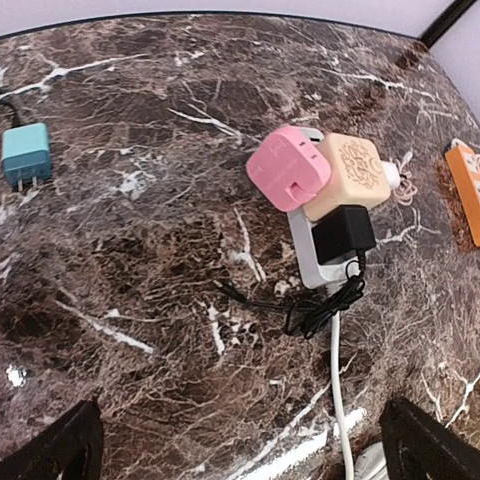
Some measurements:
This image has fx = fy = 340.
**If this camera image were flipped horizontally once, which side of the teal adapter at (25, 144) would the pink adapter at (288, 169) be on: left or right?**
Left.

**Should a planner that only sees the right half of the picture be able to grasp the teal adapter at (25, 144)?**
No.

